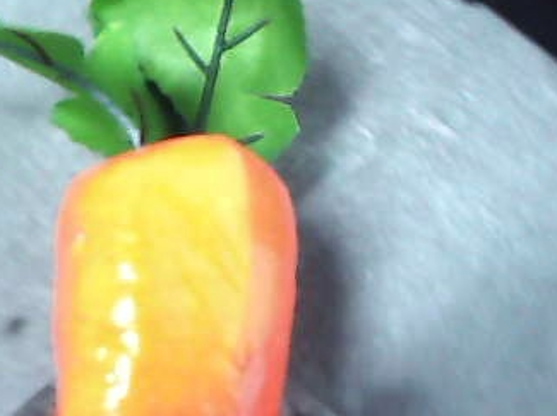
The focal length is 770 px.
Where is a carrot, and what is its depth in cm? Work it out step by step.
Location: (175, 281)
Edges: (59, 398), (281, 398)
Size in the image = 281 − 59 = 222 px
Physical size ≈ 3.1 cm
Depth = focal length × physical size ÷ size in the image = 770 × 3.1 ÷ 222 = 10.8 cm
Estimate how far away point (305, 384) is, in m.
0.152
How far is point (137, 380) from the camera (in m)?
0.101
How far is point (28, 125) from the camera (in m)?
0.167
